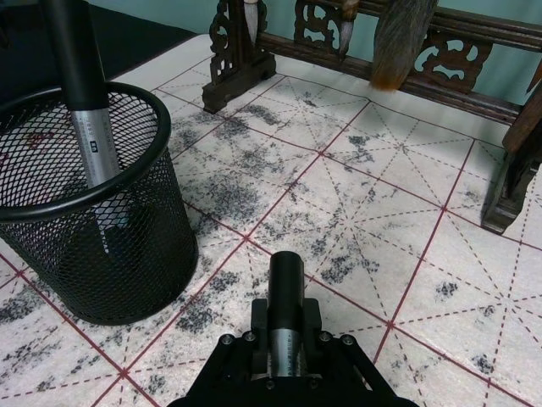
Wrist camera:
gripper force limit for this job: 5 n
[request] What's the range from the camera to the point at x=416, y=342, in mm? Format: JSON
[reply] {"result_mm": 175}
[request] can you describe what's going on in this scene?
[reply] a gripper is holding a black and silver cylindrical object over a white sheet printed with red grid lines and covered in dark smudges. to the left is a black mesh cup with a similar black and silver object in it. at the back, a carved dark wooden rack has brushes hanging from it.
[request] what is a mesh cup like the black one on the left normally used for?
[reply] it's normally used to hold pens, markers and other desk supplies.
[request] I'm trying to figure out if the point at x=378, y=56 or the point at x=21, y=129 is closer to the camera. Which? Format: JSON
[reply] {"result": "point at x=21, y=129"}
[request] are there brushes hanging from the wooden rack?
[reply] yes, a few of them
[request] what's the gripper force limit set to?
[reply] 5 n
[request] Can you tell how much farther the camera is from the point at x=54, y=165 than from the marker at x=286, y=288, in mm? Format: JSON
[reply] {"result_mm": 38}
